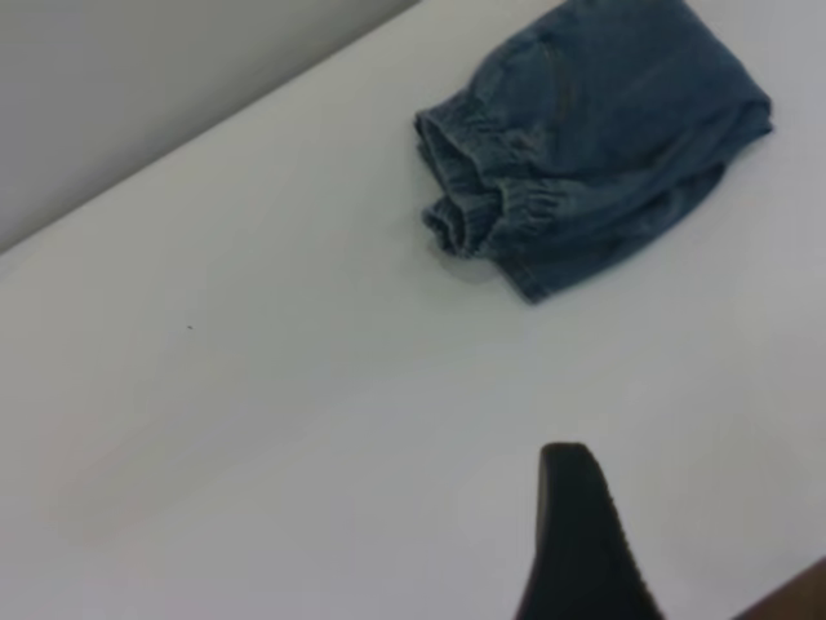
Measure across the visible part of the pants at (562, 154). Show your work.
Real size ≈ 26.0 cm
Edge pixels: (444, 249), (713, 34)
Size in pixels = √((713 - 444)² + (249 - 34)²) = 344 px
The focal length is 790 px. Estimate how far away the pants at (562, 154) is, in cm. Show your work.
Distance from the camera = focal length · real size / size in pixels = 790 · 26.0 / 344 = 59.7 cm
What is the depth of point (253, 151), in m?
0.704
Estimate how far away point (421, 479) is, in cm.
55.4
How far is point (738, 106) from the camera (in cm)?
58.1
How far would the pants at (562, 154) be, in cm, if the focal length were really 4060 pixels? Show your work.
Distance from the camera = focal length · real size / size in pixels = 4060 · 26.0 / 344 = 306.9 cm
